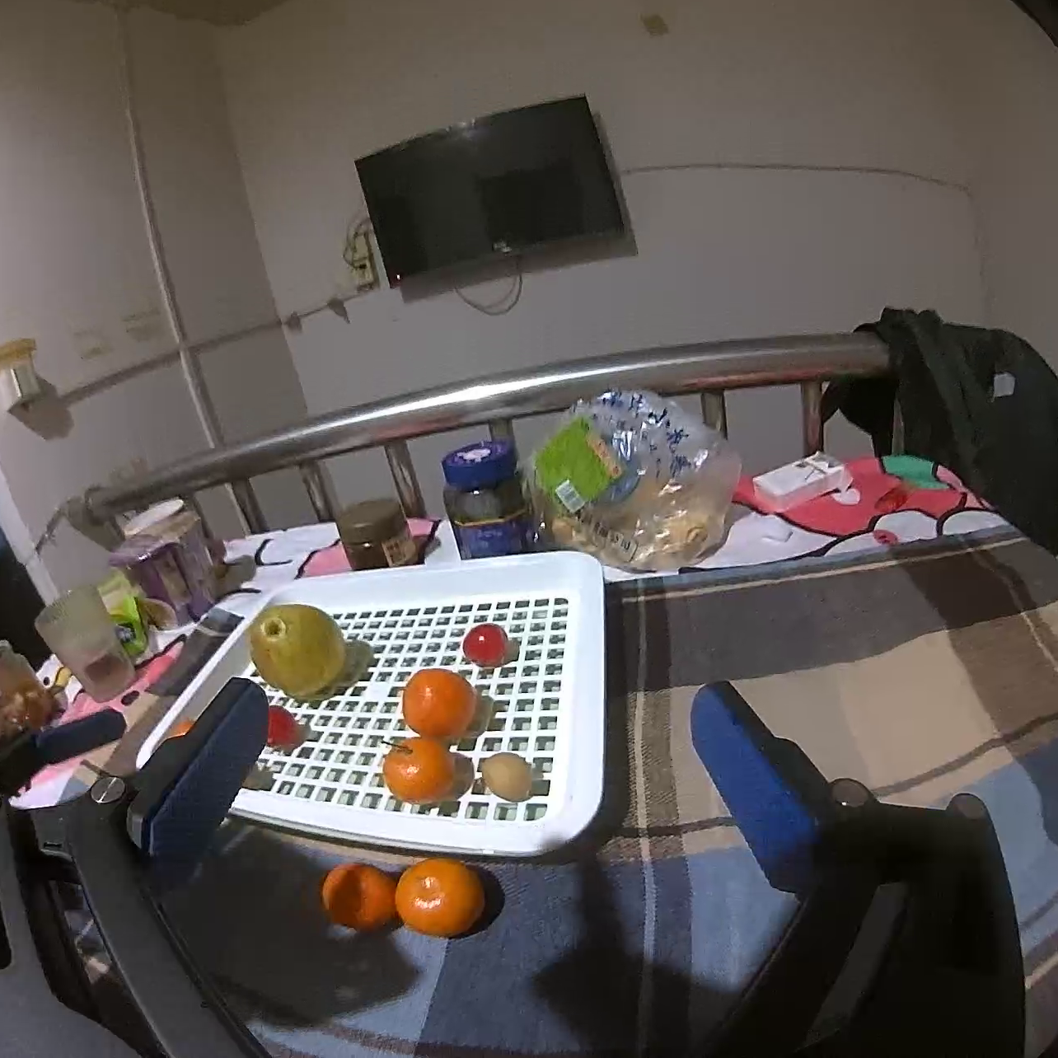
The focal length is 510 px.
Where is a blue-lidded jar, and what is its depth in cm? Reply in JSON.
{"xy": [485, 502], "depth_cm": 41.3}
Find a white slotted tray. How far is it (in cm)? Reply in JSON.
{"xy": [417, 613], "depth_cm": 42.9}
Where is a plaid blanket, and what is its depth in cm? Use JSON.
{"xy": [664, 885], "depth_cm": 18.1}
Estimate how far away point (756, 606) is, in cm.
33.2
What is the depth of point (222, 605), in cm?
54.3
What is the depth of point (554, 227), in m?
1.27
